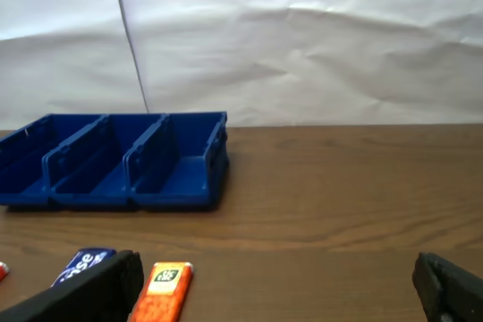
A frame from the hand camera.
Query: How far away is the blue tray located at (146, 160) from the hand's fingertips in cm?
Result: 33.9 centimetres
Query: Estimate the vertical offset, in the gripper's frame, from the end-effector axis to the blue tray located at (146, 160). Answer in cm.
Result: 10.5 centimetres down
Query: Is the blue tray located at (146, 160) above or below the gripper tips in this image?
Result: above
